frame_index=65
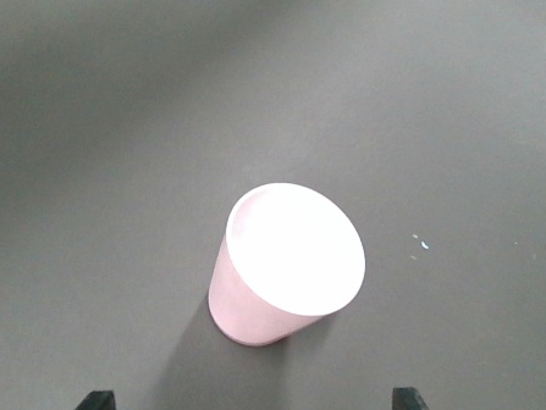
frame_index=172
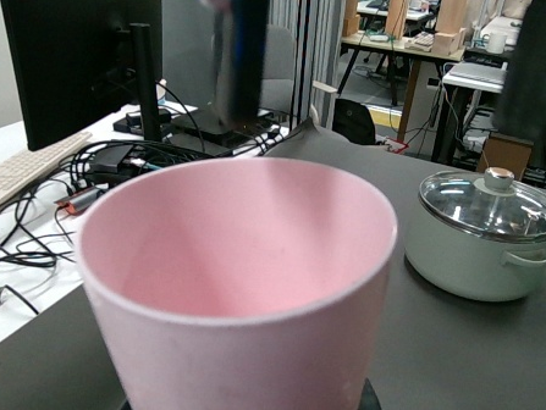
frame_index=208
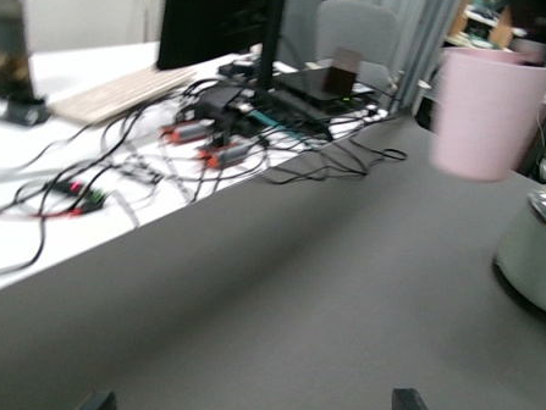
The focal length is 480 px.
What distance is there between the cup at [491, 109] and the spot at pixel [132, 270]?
484 mm
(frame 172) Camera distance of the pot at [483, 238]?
700 mm
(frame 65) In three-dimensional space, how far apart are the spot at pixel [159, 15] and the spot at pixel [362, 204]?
241 mm
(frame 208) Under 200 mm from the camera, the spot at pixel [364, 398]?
Nope
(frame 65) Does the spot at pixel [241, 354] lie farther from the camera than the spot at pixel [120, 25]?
Nope
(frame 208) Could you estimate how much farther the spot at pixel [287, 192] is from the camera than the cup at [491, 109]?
531 mm
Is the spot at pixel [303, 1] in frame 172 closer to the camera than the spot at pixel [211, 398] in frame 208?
Nope
